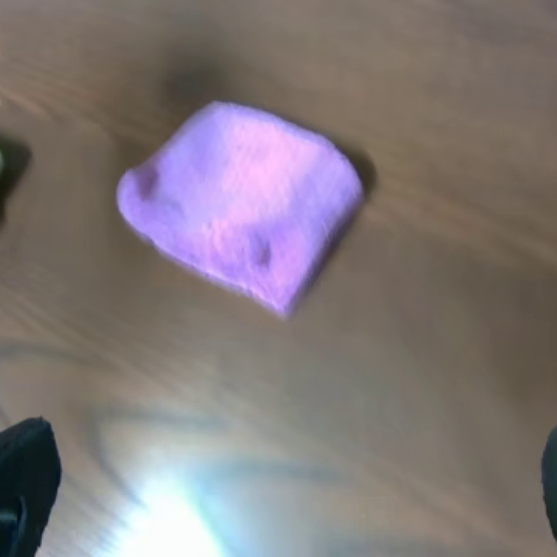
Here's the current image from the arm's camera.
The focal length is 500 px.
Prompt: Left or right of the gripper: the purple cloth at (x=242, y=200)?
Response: For the purple cloth at (x=242, y=200), it's left.

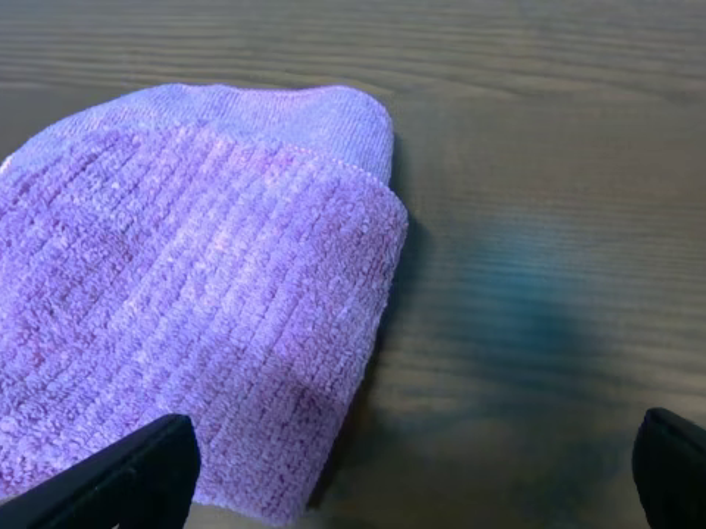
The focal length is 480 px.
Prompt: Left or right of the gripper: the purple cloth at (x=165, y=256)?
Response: For the purple cloth at (x=165, y=256), it's left.

